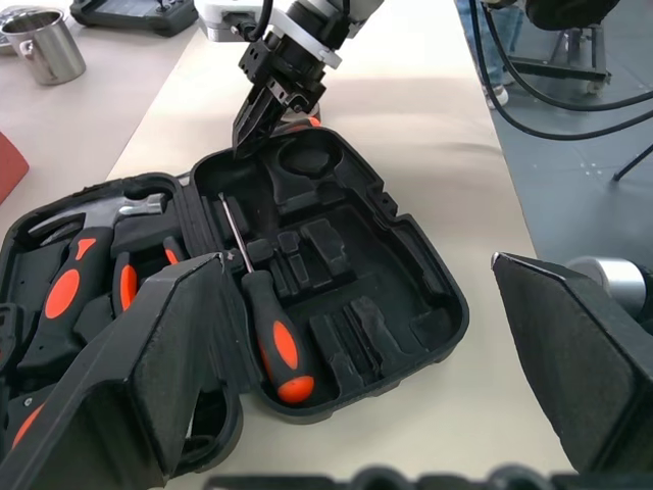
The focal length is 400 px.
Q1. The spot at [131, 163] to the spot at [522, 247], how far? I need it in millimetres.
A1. Roughly 368 millimetres.

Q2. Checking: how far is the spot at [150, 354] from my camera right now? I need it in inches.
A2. 2.5 inches, roughly.

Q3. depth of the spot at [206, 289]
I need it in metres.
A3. Maybe 0.091 metres.

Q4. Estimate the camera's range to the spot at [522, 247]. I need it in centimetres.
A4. 30.3 centimetres, roughly.

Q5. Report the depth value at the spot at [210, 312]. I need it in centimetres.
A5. The spot at [210, 312] sits about 9.3 centimetres away.

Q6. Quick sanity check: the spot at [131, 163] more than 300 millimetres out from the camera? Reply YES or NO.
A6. YES

